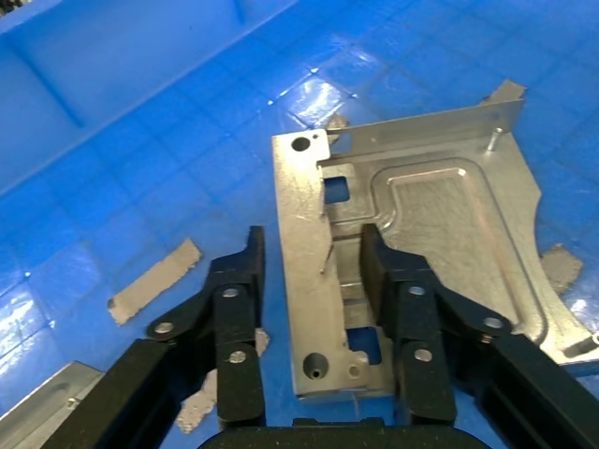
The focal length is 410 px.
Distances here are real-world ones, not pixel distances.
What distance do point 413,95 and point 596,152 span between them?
0.110 metres

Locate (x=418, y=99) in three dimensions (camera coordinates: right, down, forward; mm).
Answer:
(79, -83, 273)

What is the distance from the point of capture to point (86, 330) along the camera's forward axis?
0.224 meters

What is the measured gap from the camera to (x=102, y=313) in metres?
0.228

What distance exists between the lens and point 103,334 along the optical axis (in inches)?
8.73

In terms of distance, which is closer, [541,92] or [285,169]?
[285,169]

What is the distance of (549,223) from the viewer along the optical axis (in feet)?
0.714

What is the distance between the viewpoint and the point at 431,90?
0.275m

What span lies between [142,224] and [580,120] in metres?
0.274

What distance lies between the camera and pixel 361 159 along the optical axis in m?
0.217

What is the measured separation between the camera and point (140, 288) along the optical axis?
0.761 ft

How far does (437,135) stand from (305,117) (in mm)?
97

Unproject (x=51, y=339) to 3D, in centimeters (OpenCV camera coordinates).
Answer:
(-14.2, 6.5, 22.5)

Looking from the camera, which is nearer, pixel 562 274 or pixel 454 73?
pixel 562 274

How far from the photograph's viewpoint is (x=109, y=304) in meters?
0.231

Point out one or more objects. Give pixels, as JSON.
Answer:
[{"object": "silvery bracket", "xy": [448, 216]}]

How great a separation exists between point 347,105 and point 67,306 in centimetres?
21.8
